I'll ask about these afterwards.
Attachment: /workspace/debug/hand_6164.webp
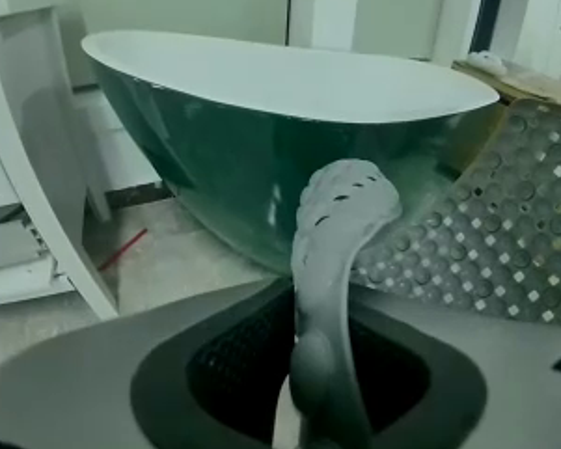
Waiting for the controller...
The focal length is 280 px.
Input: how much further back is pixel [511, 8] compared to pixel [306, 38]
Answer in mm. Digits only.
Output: 412
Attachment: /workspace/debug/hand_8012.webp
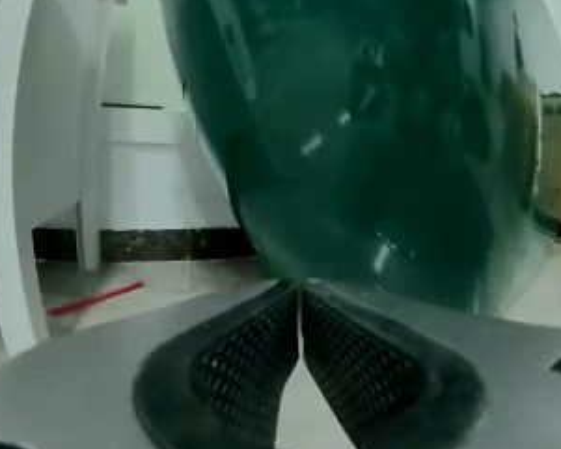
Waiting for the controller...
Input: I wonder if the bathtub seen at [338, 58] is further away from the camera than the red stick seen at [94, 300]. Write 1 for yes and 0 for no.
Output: 0
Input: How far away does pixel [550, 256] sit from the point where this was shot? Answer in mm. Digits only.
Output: 701
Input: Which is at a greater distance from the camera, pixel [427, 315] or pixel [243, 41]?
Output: pixel [243, 41]
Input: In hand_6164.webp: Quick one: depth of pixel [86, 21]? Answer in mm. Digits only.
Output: 694
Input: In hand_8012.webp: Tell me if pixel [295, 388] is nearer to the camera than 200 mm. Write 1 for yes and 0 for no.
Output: 0
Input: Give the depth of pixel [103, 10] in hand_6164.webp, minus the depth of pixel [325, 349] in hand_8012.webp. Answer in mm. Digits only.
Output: 582
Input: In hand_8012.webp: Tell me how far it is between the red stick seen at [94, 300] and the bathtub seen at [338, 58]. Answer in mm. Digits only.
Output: 633
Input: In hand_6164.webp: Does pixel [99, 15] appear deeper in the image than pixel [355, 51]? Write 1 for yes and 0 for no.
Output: 0
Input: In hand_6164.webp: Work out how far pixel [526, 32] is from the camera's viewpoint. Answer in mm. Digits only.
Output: 1427
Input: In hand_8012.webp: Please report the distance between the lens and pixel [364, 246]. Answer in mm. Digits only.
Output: 364
